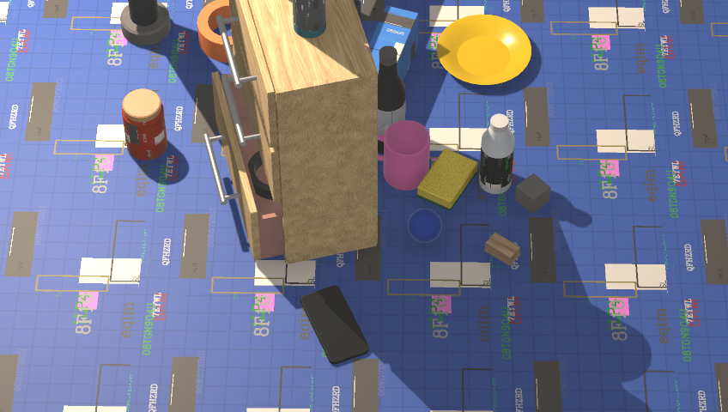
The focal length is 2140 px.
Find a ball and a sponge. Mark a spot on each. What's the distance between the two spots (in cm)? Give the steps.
Ball: pixel (424, 225), depth ≈ 354.5 cm
Sponge: pixel (447, 179), depth ≈ 363.5 cm
Offset in the image plane ≈ 8.7 cm
Depth offset = 363.5 − 354.5 = 9.0 cm
Straight-line distance = √(offset in the image plane² + depth offset²) = √(8.7² + 9.0²) = 12.5 cm
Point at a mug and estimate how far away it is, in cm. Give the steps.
Position in the image: (405, 154)
Edges: (403, 120), (403, 190)
Span in pixels = 190 − 120 = 70 px
Actual span ≈ 11.9 cm
Depth = focal length × actual span ÷ span in pixels = 2140 × 11.9 ÷ 70 = 363.8 cm
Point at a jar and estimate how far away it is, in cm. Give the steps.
Position in the image: (144, 124)
Edges: (123, 127), (164, 121)
Span in pixels = √((164 − 123)² + (127 − 121)²) = 41 px
Actual span ≈ 7.0 cm
Depth = focal length × actual span ÷ span in pixels = 2140 × 7.0 ÷ 41 = 365.4 cm
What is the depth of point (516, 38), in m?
3.849
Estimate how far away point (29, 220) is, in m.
3.621
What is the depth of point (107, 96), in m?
3.788
